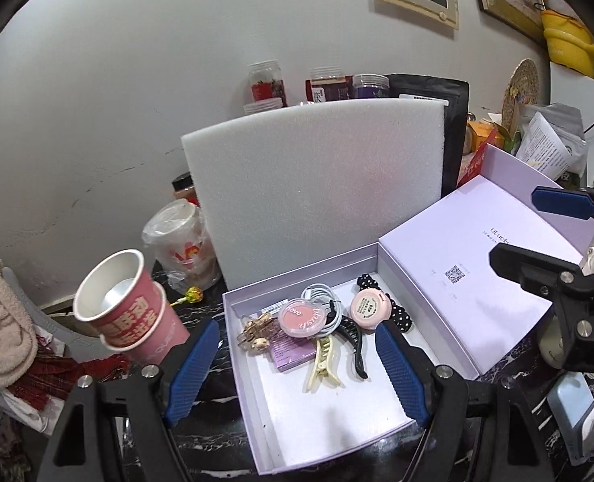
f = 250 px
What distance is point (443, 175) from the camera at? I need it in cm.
30.8

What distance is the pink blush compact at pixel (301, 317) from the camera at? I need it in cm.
26.3

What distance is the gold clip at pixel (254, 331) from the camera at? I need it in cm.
26.6

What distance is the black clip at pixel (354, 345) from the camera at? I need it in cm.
25.6

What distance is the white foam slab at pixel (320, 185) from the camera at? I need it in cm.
30.0

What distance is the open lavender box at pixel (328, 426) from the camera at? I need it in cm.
20.0

